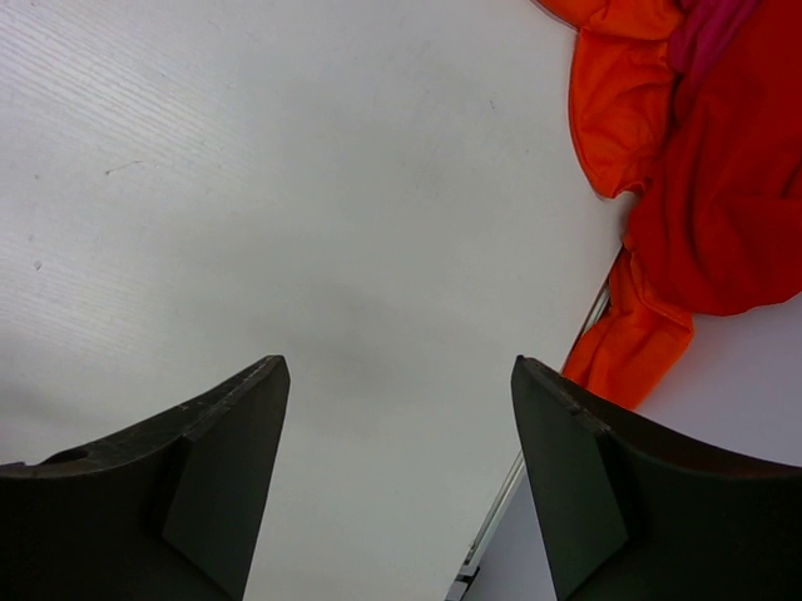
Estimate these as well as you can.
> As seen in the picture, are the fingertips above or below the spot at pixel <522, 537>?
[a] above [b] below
a
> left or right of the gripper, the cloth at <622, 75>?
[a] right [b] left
a
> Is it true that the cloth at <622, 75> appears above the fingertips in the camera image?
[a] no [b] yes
b
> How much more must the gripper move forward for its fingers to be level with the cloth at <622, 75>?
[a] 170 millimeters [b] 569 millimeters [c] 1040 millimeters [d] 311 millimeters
d
